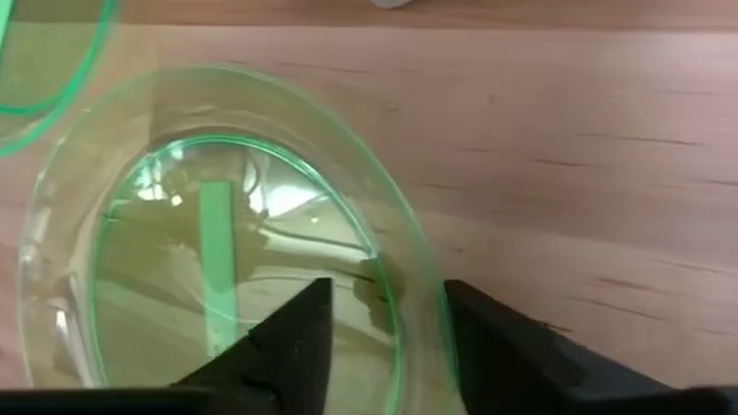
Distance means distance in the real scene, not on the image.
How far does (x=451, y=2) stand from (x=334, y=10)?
2.8 centimetres

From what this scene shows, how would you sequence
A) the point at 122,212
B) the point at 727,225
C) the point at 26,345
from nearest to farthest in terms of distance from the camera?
the point at 727,225
the point at 122,212
the point at 26,345

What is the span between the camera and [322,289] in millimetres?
94

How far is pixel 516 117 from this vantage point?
0.313 feet

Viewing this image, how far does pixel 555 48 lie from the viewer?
0.09 metres

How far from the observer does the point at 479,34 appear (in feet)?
0.32

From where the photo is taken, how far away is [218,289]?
0.13 metres

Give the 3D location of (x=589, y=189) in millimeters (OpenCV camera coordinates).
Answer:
(44, -4, 91)

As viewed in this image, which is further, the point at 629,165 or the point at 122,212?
the point at 122,212

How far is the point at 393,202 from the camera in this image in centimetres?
10.6

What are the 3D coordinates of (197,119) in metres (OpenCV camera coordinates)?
(-0.049, -0.025, 0.126)

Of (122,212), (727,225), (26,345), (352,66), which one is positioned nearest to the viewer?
(727,225)

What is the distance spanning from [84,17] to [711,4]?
0.540 feet

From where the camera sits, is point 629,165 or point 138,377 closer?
point 629,165

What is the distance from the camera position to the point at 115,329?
0.14 m

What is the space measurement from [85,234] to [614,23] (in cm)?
16.1

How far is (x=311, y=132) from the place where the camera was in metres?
0.11

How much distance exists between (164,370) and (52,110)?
96 millimetres

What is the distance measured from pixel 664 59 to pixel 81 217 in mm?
168

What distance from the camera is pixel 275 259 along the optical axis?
0.12m

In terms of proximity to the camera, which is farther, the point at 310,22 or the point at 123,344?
the point at 123,344

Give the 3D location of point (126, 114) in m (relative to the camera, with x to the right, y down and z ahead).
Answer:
(-0.075, -0.029, 0.136)
